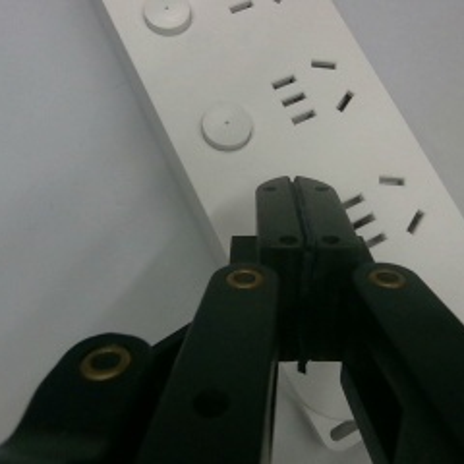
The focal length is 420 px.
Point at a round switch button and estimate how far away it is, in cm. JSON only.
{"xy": [227, 126], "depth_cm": 12.2}
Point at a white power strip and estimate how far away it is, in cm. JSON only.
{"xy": [318, 124], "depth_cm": 12.6}
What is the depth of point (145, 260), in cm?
14.3
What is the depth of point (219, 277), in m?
0.075
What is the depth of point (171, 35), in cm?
12.8
